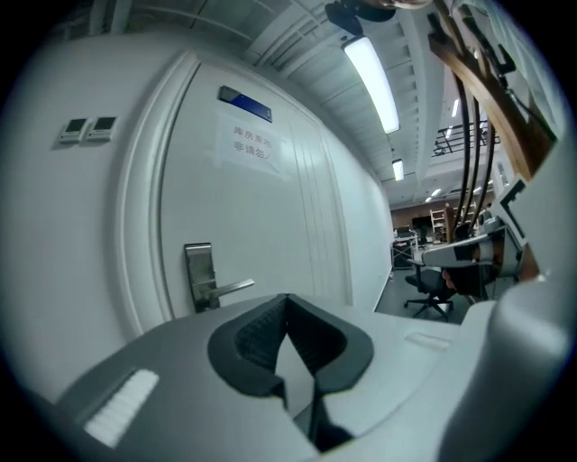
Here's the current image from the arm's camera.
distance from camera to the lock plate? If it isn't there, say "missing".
30.2 centimeters
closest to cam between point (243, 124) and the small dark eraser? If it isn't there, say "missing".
missing
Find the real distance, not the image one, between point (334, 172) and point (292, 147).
40.2 centimeters
